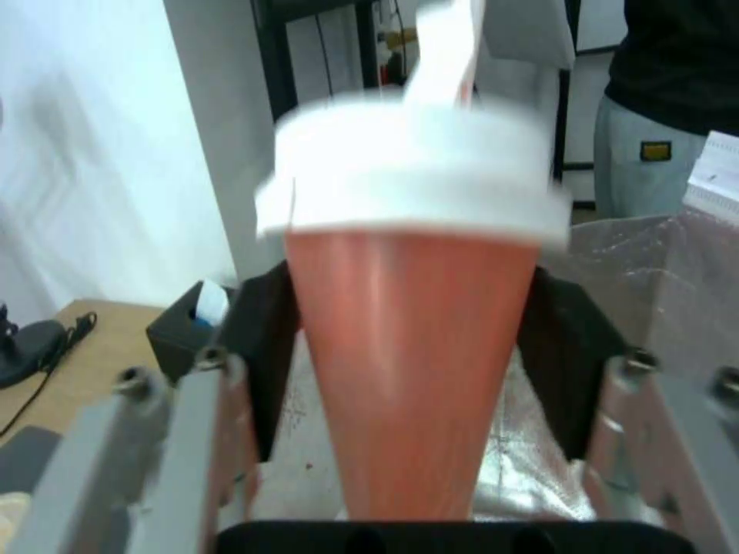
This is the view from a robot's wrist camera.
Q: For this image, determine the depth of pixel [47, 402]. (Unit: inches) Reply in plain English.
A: It's 27.1 inches away.
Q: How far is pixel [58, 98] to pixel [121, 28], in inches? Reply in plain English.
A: Around 9.0 inches.
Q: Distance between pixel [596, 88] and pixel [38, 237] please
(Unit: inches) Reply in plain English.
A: Best guess: 103.0 inches.
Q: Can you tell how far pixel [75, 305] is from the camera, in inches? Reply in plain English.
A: Estimated at 37.1 inches.
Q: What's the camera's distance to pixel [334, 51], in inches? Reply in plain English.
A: 38.9 inches or so.
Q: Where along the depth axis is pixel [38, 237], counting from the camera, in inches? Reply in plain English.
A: Depth: 36.8 inches.
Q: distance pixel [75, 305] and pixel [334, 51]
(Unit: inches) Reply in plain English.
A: About 32.2 inches, straight-line.
